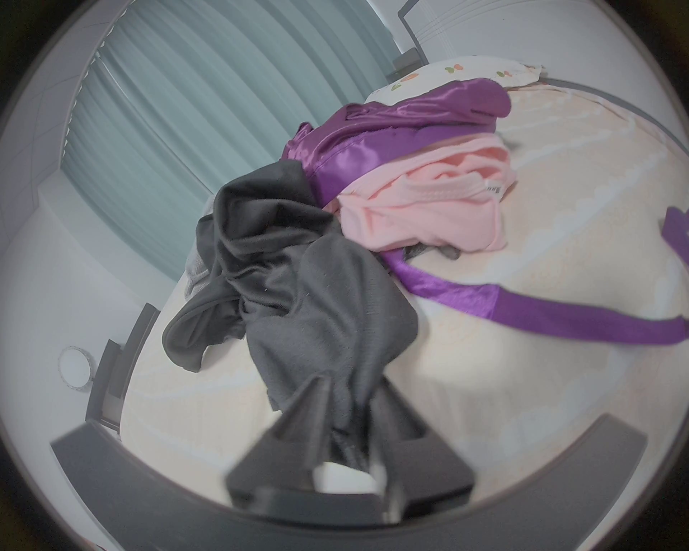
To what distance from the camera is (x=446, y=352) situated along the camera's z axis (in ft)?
0.262

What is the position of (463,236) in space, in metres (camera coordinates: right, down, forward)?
(0.070, -0.023, 0.096)

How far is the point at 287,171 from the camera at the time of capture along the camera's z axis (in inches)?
5.82

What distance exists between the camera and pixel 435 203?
0.333 feet

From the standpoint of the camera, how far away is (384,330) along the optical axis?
106mm

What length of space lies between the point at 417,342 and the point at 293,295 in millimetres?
125

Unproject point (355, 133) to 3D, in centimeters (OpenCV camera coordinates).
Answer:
(1.0, -12.5, 13.9)

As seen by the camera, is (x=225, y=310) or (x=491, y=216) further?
(x=225, y=310)

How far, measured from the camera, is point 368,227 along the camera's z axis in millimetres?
135

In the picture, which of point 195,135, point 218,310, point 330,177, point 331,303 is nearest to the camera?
point 331,303

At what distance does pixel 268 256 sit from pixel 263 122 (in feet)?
4.451

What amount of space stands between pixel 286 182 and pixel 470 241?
15.0 cm

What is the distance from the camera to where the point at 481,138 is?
0.105m

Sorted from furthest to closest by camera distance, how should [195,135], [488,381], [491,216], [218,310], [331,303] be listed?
1. [195,135]
2. [218,310]
3. [331,303]
4. [491,216]
5. [488,381]

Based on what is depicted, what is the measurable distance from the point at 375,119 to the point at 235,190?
13.6cm

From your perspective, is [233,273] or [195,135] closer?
[233,273]

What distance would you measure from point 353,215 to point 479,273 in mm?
105

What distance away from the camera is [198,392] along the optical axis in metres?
0.168

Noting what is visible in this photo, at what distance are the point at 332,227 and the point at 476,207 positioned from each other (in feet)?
0.406

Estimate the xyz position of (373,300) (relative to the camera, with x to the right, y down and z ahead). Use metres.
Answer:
(0.019, 0.016, 0.120)

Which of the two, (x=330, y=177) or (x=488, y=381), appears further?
(x=330, y=177)

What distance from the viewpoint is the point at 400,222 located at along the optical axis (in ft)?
0.378

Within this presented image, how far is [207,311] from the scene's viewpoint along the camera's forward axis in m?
0.170
